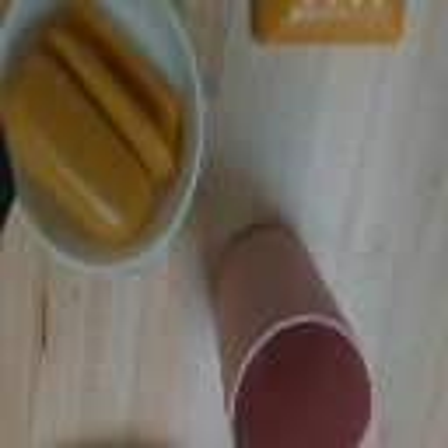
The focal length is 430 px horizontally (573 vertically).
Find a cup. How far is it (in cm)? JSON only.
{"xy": [295, 372], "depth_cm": 28.3}
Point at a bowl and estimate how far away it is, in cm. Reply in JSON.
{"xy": [152, 29], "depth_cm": 26.4}
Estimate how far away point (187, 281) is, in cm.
30.0
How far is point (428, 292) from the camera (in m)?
0.322
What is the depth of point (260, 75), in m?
0.279
